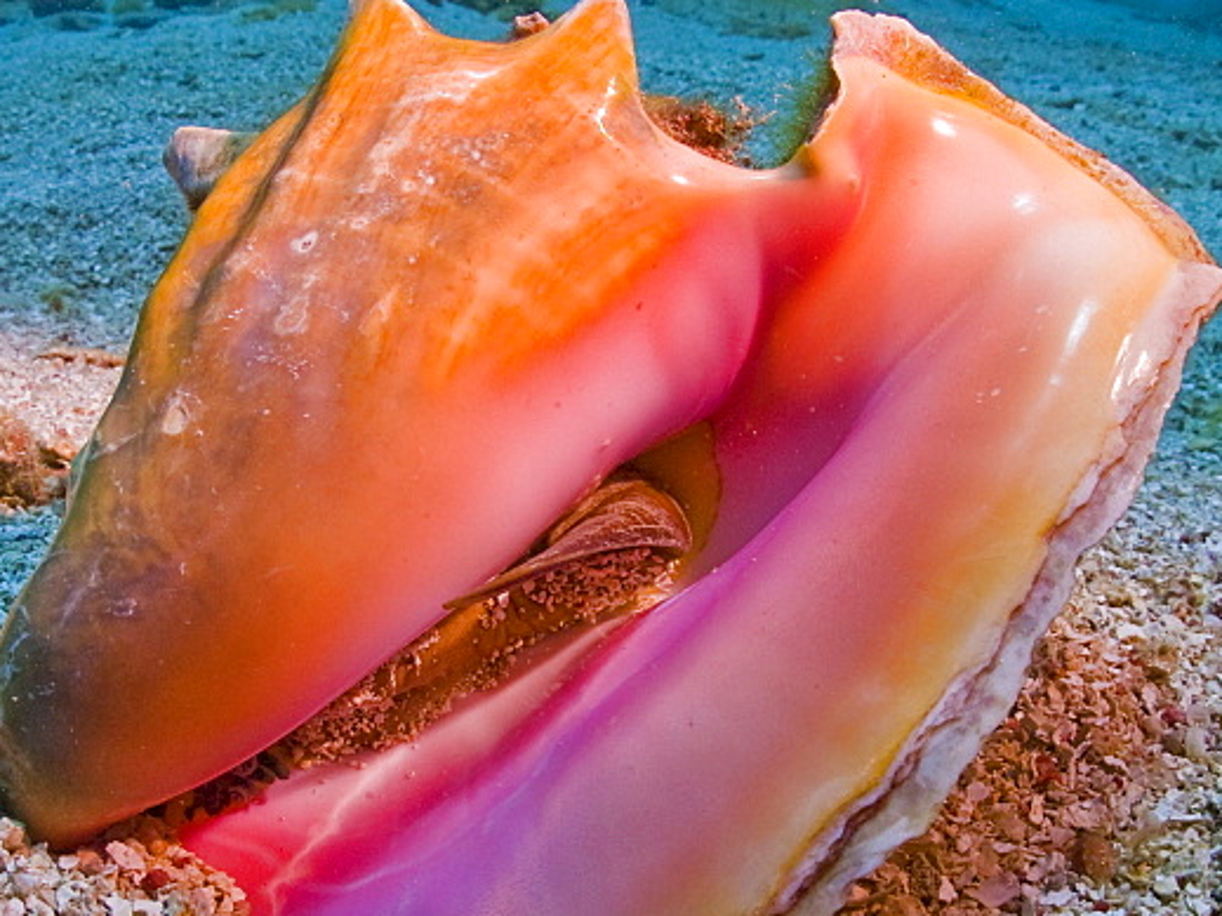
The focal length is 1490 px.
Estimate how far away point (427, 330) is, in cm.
23.4
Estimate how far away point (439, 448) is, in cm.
23.5
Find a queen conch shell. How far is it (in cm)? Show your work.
Pixel: (582, 523)
Endpoints: (55, 844), (1110, 166)
Span in the image = sqrt((1110 - 55)^2 + (844 - 166)^2) = 1254 px
Actual span ≈ 20.0 cm
Distance from the camera = focal length * actual span / span in the image = 1490 * 20.0 / 1254 = 23.8 cm
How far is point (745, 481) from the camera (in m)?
0.263
